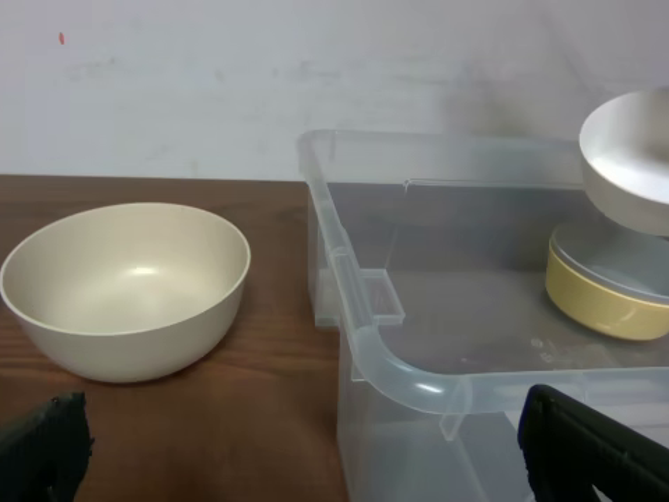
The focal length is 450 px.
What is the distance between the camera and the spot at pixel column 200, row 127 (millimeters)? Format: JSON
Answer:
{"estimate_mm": 550}
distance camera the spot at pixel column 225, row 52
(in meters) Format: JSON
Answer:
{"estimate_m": 0.510}
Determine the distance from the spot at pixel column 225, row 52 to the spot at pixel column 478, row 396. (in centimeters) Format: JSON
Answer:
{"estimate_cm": 48.4}
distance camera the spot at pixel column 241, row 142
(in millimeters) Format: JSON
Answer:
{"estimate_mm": 567}
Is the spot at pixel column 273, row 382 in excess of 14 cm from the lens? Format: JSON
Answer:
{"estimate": true}
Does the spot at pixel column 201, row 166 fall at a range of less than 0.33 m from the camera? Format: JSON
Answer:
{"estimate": false}
